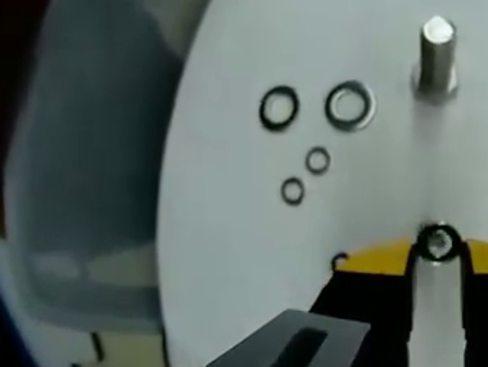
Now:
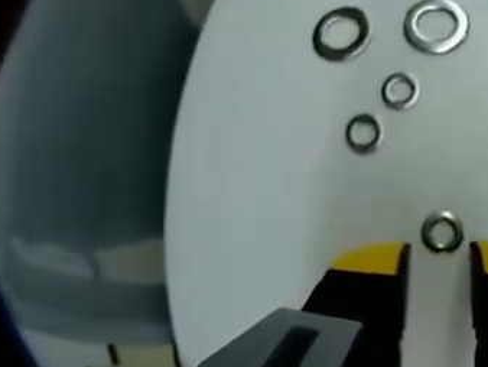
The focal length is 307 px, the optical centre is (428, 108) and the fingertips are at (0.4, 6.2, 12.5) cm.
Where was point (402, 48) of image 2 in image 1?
[324, 125]
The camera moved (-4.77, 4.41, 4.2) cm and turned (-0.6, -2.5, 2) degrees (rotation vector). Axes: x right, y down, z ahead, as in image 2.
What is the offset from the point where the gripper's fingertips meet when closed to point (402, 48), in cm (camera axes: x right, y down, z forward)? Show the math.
Same point in image 1: (324, 125)
Lens distortion: small
With the camera's turn undone = (324, 125) rotated by (0.6, 2.5, -2) degrees = (339, 125)
Disparity in y = 125 - 48 = 77 px
Pixels from centre = 125 - 108 = 17 px
Depth = (focal length * move down - pixels from centre * move ahead) / disparity = (307 * 4.41 - 17 * 4.2) / 77 = (1353.87 - 71.4) / 77 = 1282.47 / 77 = 16.7 cm
Right of the camera = (x - centre x) * depth / focal length = (402 - 428) * 16.7 / 307 = -1.4 cm
Down from the camera = (y - centre y) * depth / focal length = (48 - 108) * 16.7 / 307 = -3.3 cm
From the fingertips = (right, down, depth) - fingertips = (-1.4, -3.3, 16.7) - (0.4, 6.2, 12.5) = (-1.8, -9.5, 4.2) cm
Would closing now pinch that exact spot? no
